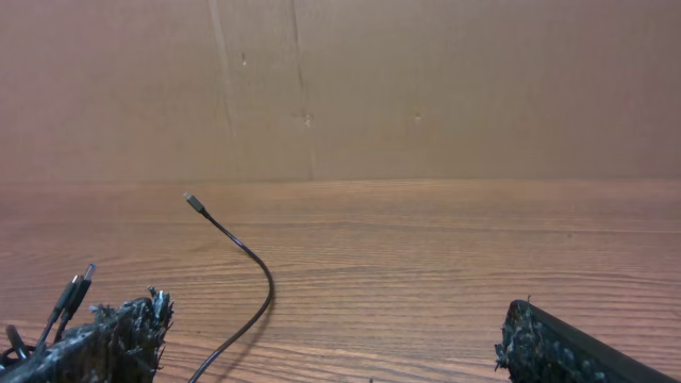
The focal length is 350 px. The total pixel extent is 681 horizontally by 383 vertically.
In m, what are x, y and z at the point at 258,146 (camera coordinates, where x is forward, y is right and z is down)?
(0.656, -0.151, -0.082)

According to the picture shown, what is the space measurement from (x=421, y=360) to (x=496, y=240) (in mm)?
208

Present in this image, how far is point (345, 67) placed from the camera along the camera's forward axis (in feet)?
1.868

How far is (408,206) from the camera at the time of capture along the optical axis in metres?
0.534

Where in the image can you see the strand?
(270, 285)

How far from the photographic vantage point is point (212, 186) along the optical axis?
67.9cm

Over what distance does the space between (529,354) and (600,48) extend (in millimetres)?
583

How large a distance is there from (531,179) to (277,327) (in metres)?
0.482

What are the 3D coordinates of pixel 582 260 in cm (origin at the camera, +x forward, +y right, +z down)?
(38.5, 27.5, 7.9)

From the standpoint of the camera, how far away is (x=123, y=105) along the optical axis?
2.206ft

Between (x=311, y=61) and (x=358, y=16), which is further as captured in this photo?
(x=311, y=61)

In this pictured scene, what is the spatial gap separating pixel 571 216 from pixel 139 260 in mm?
590

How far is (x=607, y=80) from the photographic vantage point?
0.510 meters

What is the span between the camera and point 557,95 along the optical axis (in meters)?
0.530

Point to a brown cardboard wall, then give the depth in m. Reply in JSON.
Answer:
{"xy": [427, 86], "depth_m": 0.559}

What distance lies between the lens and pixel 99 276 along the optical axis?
44.1 cm

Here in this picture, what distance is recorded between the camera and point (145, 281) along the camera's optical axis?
0.423 meters

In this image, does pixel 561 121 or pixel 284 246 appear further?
pixel 561 121

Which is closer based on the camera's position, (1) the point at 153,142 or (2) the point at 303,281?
(2) the point at 303,281
